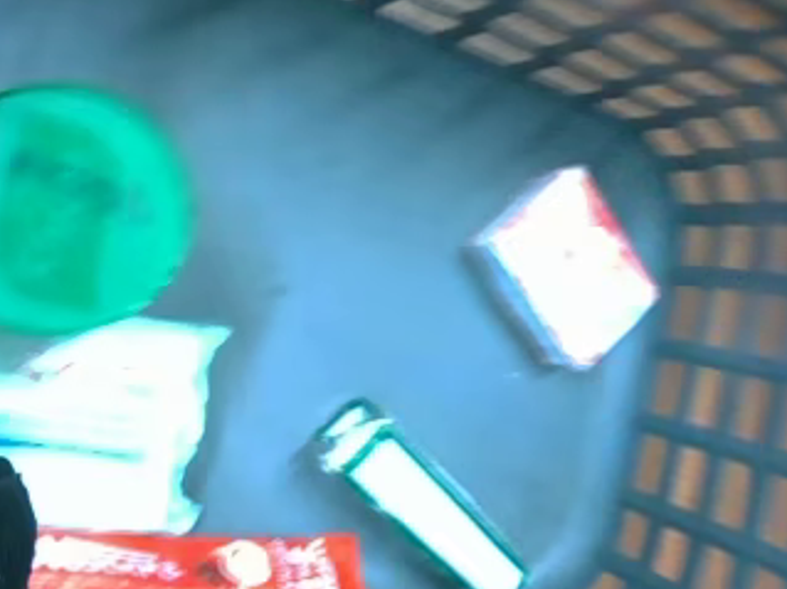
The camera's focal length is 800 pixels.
<question>With columns numbered from the left edge, is the column shift that would bring the small box at (573, 287) to the centre positive or negative?</question>
<answer>Negative</answer>
<question>Along the image's horizontal, which way should someone push the green packet at (371, 454) to move it toward the small red-and-white packet at (102, 572), left or right?</question>
<answer>Left</answer>
<question>With a gradient filter shading the upper part of the frame, which of the green packet at (371, 454) or the small red-and-white packet at (102, 572) receives heavier shading?</question>
<answer>The green packet</answer>
<question>Which way, right or left in the camera view, would the small red-and-white packet at (102, 572) need to slide to close the horizontal gap with the green packet at (371, 454)?</question>
<answer>Right</answer>
<question>Would nudging the camera leftward bring the small box at (573, 287) closer to the middle of the view?</question>
<answer>No</answer>
